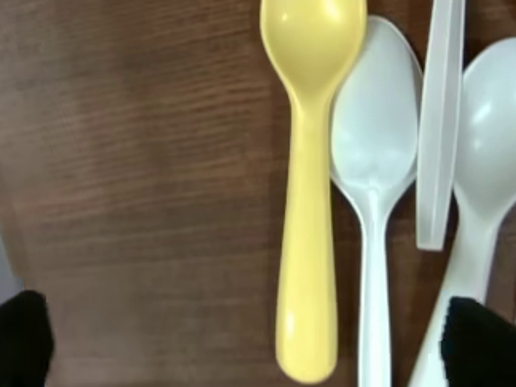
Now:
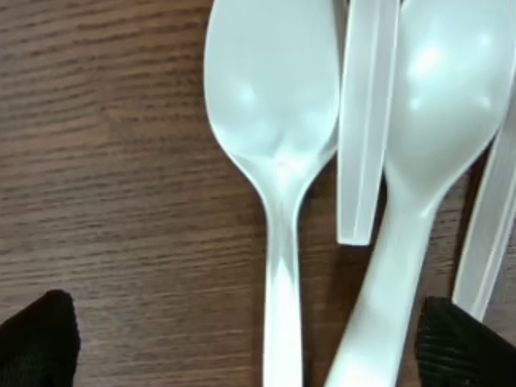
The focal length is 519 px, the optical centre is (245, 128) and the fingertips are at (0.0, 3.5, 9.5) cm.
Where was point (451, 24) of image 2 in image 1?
[502, 88]
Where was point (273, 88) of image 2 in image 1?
[366, 132]
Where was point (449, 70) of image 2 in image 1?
[503, 120]
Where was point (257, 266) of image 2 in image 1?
[355, 274]
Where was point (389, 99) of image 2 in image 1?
[455, 140]
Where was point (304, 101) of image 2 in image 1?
[391, 142]
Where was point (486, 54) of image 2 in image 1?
out of view
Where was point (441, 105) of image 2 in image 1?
[498, 146]
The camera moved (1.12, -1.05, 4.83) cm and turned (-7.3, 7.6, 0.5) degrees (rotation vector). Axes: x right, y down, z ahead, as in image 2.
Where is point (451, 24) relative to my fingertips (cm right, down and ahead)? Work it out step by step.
In image 1: (502, 88)
Lens distortion: small
Without the rotation = (502, 88) rotated by (7.3, -7.6, -0.5) degrees = (424, 23)
Shift in x = 424 - 451 = -27 px
Pixels from centre = 424 - 245 = 179 px
Depth = (focal length × move right - pixels from centre × move ahead) / shift = (519 × 1.12 - 179 × 4.83) / (-27) = (581.28 - 864.57) / (-27) = -283.29 / (-27) = 10.5 cm
Right of the camera = (x - centre x) × depth / focal length = (451 - 245) × 10.5 / 519 = 4.2 cm
Down from the camera = (y - centre y) × depth / focal length = (24 - 128) × 10.5 / 519 = -2.1 cm
From the fingertips = (right, down, depth) - fingertips = (4.2, -2.1, 10.5) - (0.0, 3.5, 9.5) = (4.2, -5.6, 1.0) cm
Is that point where the fingertips would close? no
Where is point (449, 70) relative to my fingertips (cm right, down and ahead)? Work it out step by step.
In image 1: (503, 120)
Lens distortion: small
Without the rotation = (503, 120) rotated by (7.3, -7.6, -0.5) degrees = (424, 54)
Shift in x = 424 - 449 = -25 px
Pixels from centre = 424 - 245 = 179 px
Depth = (focal length × move right - pixels from centre × move ahead) / shift = (519 × 1.12 - 179 × 4.83) / (-25) = (581.28 - 864.57) / (-25) = -283.29 / (-25) = 11.3 cm
Right of the camera = (x - centre x) × depth / focal length = (449 - 245) × 11.3 / 519 = 4.4 cm
Down from the camera = (y - centre y) × depth / focal length = (70 - 128) × 11.3 / 519 = -1.3 cm
From the fingertips = (right, down, depth) - fingertips = (4.4, -1.3, 11.3) - (0.0, 3.5, 9.5) = (4.4, -4.8, 1.8) cm
Is that point where the fingertips would close? no
